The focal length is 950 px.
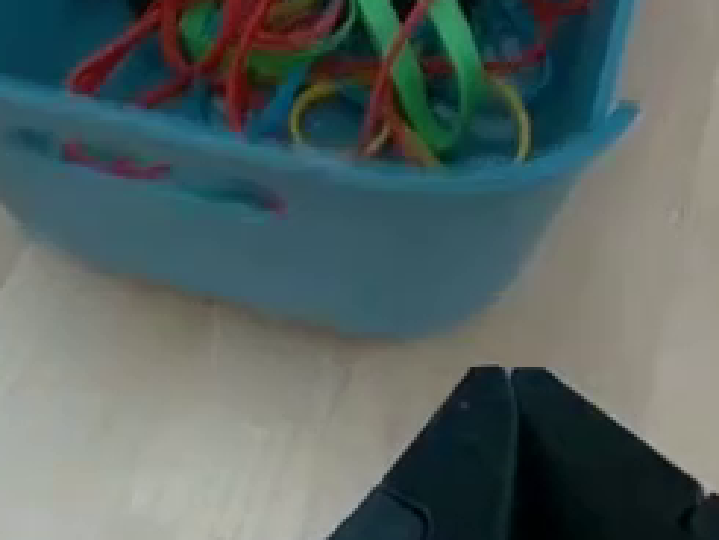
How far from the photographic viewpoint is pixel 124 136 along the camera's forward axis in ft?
0.45

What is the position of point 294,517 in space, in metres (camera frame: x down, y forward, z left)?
(0.048, 0.187, 0.012)

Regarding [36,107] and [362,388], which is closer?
[36,107]

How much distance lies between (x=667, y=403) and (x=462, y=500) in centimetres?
13.6

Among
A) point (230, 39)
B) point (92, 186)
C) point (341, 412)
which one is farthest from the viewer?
point (230, 39)

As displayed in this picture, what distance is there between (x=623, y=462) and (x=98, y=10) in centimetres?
19.8

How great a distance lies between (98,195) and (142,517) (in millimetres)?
65

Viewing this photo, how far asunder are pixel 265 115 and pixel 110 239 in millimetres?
56

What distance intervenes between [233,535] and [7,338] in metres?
0.07

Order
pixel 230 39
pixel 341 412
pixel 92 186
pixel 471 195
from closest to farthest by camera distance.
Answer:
pixel 471 195
pixel 92 186
pixel 341 412
pixel 230 39

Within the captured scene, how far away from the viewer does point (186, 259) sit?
181mm

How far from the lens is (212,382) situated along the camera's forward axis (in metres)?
0.20

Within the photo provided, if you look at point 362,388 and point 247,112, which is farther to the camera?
point 247,112

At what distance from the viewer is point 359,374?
201 mm

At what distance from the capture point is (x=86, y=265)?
0.705 ft

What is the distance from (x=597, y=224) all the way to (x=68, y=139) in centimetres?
12.3

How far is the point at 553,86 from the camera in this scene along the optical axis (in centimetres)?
22.5

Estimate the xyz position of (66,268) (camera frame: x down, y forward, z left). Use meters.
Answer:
(0.000, 0.215, 0.065)

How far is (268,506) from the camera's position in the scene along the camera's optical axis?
188 mm

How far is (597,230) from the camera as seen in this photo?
0.22 m

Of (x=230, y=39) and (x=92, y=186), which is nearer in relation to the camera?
(x=92, y=186)

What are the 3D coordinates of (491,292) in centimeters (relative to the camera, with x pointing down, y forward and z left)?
(0.4, 18.5, -2.6)

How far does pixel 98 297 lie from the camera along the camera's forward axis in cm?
21.1
